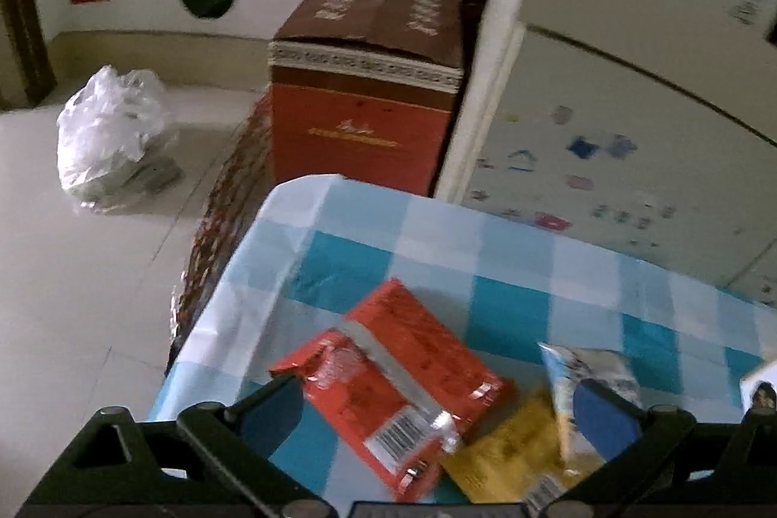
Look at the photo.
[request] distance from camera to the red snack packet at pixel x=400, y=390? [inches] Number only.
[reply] 8.4
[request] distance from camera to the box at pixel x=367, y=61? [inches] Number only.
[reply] 16.5
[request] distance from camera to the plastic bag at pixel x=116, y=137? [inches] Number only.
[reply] 19.1
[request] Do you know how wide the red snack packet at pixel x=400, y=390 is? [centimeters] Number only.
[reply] 8.6
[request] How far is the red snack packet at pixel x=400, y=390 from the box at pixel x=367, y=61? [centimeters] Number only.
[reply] 35.1
